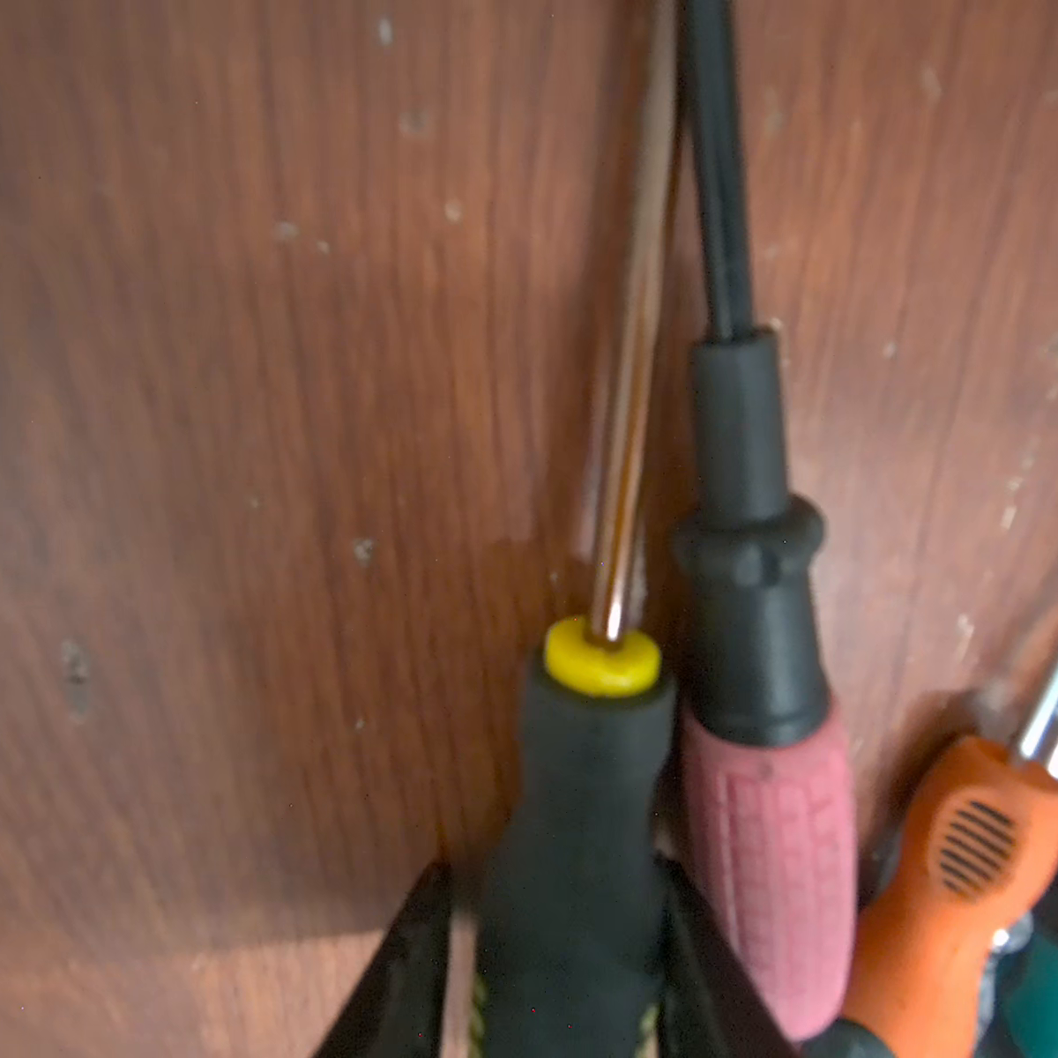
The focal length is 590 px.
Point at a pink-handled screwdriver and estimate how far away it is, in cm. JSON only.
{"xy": [774, 824], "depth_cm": 7.2}
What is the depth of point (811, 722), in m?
0.070
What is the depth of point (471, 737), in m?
0.086
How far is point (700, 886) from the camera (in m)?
0.082
